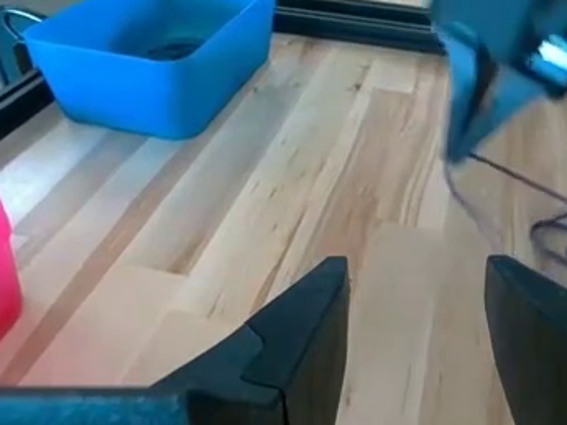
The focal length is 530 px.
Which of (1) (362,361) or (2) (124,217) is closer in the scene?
(1) (362,361)

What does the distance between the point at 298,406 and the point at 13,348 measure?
25.2cm

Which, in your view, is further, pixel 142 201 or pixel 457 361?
pixel 142 201

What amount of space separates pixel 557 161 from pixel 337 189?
16.9cm

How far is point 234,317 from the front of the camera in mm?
283

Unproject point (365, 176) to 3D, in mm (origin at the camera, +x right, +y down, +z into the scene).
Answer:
(58, -25, 368)

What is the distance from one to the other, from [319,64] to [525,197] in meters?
0.24

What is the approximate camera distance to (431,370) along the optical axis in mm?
251

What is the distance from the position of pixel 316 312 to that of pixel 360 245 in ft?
0.79

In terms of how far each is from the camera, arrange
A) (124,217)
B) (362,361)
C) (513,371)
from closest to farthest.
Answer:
(513,371) → (362,361) → (124,217)

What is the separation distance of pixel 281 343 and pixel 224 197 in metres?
0.29

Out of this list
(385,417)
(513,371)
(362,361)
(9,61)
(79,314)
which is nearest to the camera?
(513,371)

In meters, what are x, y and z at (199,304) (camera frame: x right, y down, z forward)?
(-0.042, 0.048, 0.291)

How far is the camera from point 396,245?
315 millimetres

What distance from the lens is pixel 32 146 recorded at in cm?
40.7

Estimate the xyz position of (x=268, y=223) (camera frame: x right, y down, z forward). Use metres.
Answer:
(-0.008, 0.007, 0.336)

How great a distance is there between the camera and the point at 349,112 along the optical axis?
43.1 cm

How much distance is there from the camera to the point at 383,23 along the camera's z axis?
53.0 cm

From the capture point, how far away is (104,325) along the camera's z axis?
285 millimetres

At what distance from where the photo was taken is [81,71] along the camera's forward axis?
388 millimetres

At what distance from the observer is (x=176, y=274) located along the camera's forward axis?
1.011 feet

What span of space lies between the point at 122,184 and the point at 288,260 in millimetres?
131

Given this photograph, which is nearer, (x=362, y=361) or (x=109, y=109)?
(x=362, y=361)
